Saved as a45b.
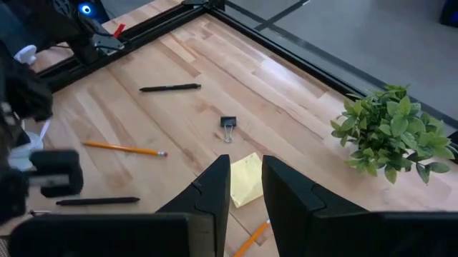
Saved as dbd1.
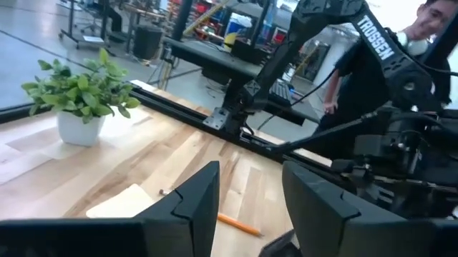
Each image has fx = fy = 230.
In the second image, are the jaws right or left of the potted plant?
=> right
